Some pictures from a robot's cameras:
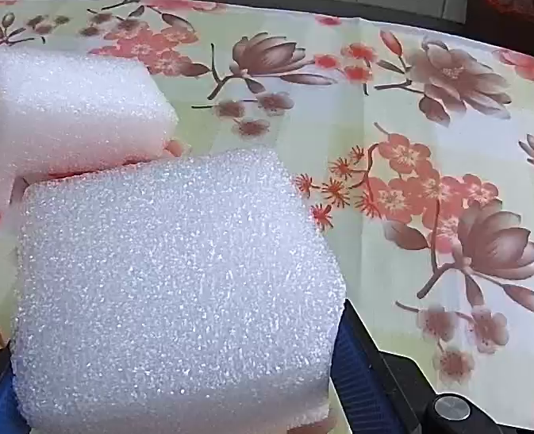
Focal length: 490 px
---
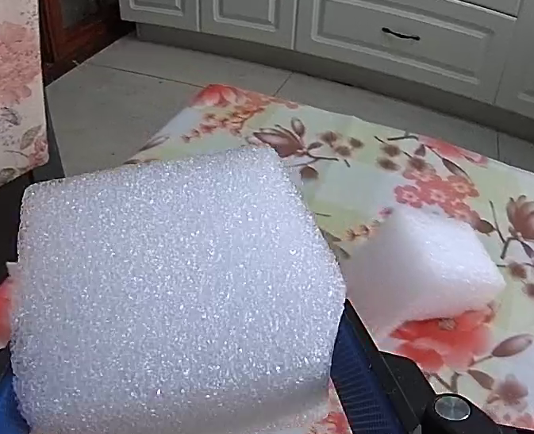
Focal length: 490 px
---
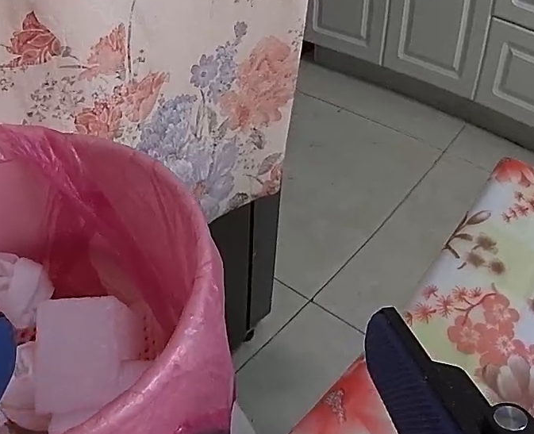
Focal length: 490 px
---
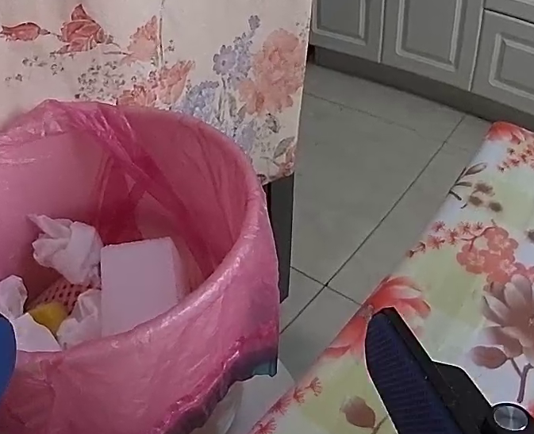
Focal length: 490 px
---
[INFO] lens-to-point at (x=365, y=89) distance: 188.2 cm
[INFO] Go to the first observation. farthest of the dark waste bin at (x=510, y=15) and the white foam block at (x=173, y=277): The dark waste bin
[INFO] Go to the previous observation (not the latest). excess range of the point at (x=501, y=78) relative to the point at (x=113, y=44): 111.3 cm
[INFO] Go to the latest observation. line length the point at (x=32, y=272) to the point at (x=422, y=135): 147.3 cm
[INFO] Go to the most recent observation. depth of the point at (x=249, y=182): 28.3 cm
